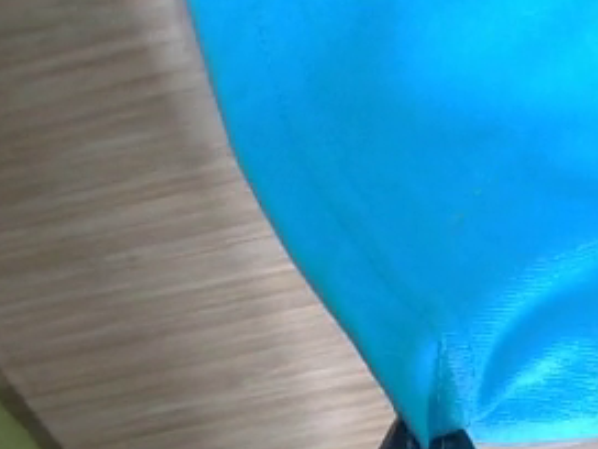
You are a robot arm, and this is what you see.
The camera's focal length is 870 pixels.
- Looking at this photo, what's the depth of the spot at pixel [284, 111]? In centimeters, please.
- 17.5 centimeters
- How far away from the viewer does the spot at pixel [5, 42] sit? In centimeters, please.
- 17.4 centimeters
- The spot at pixel [34, 373] and the spot at pixel [231, 373]: distance? In centimeters, please.
- 4.9 centimeters
- which is nearer, the spot at pixel [34, 373] or the spot at pixel [350, 128]
- the spot at pixel [350, 128]
- Given the spot at pixel [418, 102] and the spot at pixel [231, 373], return the one farther from the camera.
- the spot at pixel [231, 373]
- How much distance separates the camera from the spot at pixel [350, 212]? In centimeters, please.
- 18.6 centimeters
- Tell me how far it is between the spot at pixel [418, 102] and the spot at pixel [350, 212]. In centimeters, please.
- 2.8 centimeters
